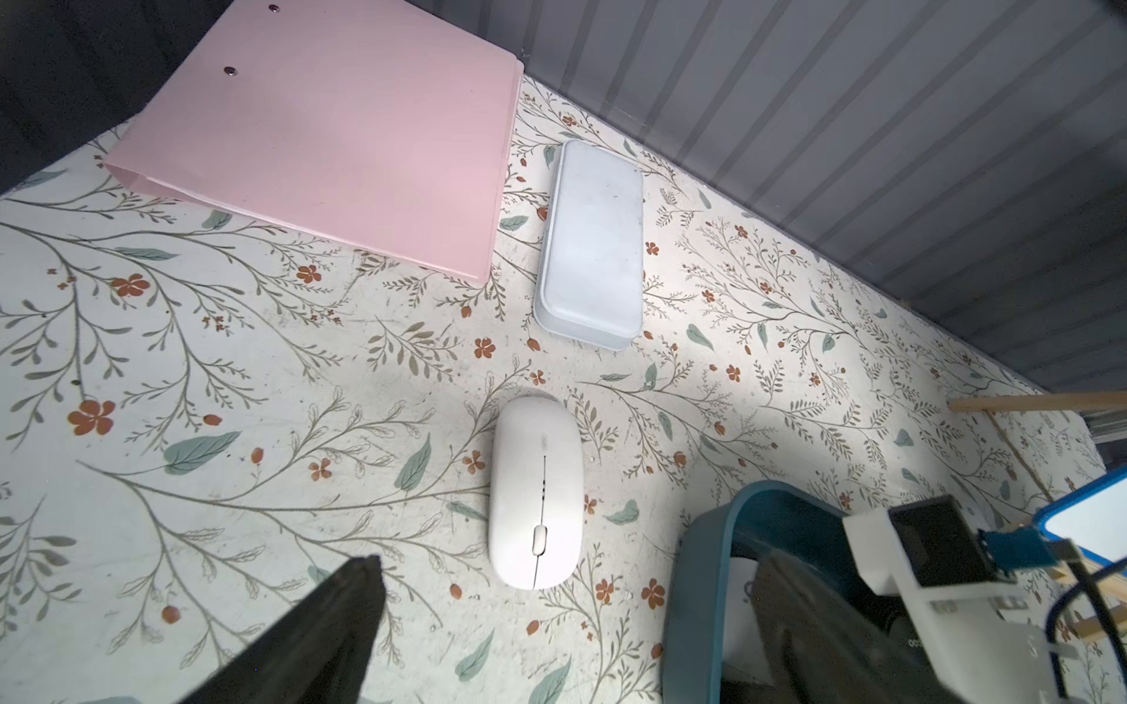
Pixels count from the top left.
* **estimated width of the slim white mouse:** 5.6 centimetres
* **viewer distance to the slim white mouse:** 24.7 centimetres
